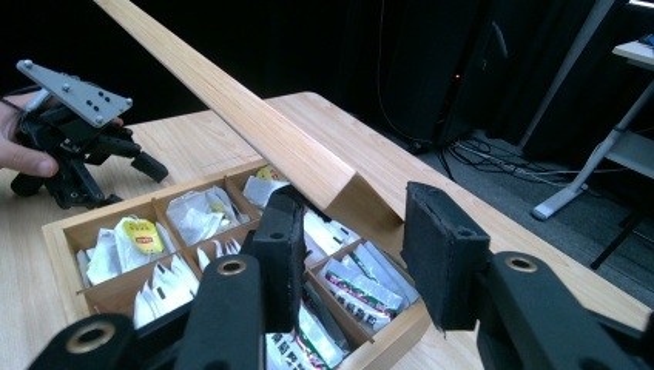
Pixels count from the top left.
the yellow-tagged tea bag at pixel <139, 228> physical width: 0.9 inches.
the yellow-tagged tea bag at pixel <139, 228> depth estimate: 10.9 inches.
